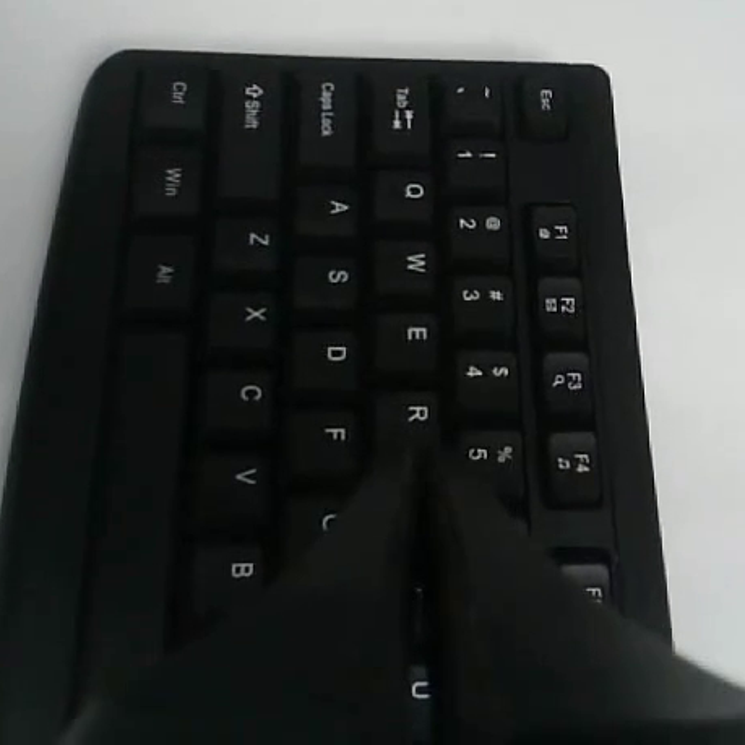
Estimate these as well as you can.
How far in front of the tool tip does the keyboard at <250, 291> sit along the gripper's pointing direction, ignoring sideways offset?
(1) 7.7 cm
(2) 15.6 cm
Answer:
(1)
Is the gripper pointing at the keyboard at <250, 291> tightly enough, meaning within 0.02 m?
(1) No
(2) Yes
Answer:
(1)
